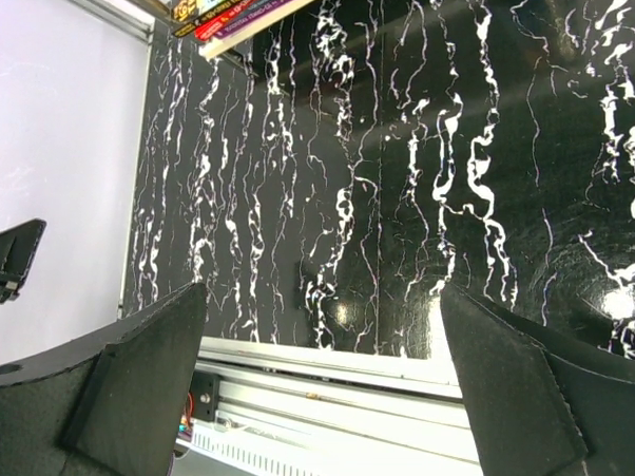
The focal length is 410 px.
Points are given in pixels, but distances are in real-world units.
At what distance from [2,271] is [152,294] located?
1.105ft

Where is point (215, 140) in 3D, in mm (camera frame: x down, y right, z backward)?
(-168, -176, -720)

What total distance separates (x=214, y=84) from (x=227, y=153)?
151 mm

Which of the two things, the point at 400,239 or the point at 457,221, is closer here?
the point at 457,221

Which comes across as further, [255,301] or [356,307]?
[255,301]

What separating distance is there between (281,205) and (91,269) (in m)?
0.521

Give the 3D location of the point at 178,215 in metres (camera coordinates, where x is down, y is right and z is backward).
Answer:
(-0.040, -0.252, -0.756)

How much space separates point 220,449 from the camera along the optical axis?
0.597 metres

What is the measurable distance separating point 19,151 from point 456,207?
80.4cm

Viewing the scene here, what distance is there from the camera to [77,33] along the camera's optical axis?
34.64 inches

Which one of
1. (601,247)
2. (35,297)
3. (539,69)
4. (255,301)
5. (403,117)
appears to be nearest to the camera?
(601,247)

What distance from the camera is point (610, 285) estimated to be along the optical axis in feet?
1.112

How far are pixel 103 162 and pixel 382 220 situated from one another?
0.702m

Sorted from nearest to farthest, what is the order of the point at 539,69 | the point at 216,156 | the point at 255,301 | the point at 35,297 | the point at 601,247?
the point at 601,247
the point at 539,69
the point at 255,301
the point at 216,156
the point at 35,297

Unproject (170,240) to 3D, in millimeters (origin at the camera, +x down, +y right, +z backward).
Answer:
(4, -270, -763)

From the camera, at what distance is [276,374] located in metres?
0.556

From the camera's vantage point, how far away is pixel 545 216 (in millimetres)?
378

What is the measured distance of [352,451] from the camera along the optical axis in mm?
465

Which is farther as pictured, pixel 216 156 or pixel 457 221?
pixel 216 156

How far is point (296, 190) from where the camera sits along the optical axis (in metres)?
0.582

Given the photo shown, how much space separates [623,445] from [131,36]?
1.151m

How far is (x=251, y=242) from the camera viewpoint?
0.623 meters

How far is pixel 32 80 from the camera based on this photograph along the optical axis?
0.810 meters
